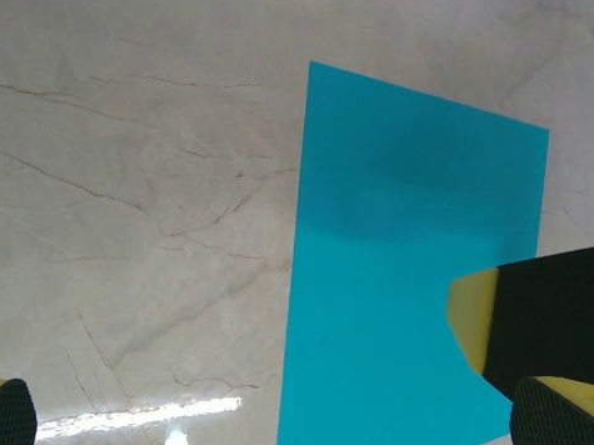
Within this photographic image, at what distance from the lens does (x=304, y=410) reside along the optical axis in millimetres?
207

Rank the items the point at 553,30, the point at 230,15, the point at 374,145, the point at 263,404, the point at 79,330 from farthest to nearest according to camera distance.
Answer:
the point at 553,30
the point at 374,145
the point at 263,404
the point at 230,15
the point at 79,330

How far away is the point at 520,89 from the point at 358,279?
157 mm

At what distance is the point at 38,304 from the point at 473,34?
0.234 meters

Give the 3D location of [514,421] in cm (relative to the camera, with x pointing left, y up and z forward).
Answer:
(-4.1, -3.8, 9.5)

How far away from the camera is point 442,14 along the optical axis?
0.779 feet

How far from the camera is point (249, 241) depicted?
18.3 cm

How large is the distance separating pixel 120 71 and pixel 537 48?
0.812ft

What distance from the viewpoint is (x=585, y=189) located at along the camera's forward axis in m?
0.346

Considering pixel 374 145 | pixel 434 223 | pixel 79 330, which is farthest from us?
pixel 434 223

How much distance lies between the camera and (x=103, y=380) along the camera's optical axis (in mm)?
153

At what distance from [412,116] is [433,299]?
9.2cm

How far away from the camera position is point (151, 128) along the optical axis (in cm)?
15.5

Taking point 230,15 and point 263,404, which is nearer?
point 230,15

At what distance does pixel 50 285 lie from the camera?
14.1cm

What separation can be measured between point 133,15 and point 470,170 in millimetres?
186

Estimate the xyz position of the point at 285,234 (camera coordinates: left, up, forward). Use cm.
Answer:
(0.5, -0.5, 19.2)

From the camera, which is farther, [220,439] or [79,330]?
[220,439]

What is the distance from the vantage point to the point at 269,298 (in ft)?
0.625

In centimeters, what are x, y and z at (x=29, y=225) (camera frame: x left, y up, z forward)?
(7.7, -0.1, 13.6)

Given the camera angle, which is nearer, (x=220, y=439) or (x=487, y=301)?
(x=487, y=301)

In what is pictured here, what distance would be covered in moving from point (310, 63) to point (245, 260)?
0.081 m

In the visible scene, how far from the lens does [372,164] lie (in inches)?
8.58
